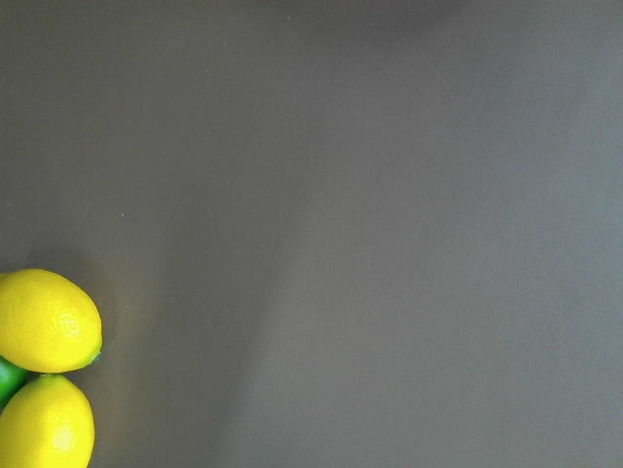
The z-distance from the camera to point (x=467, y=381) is 35.0 cm.
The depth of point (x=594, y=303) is 34.2 cm.
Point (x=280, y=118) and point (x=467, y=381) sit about 25.1 cm from each other.
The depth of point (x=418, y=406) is 35.3 cm.
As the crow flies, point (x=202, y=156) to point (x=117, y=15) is 13.0 cm.
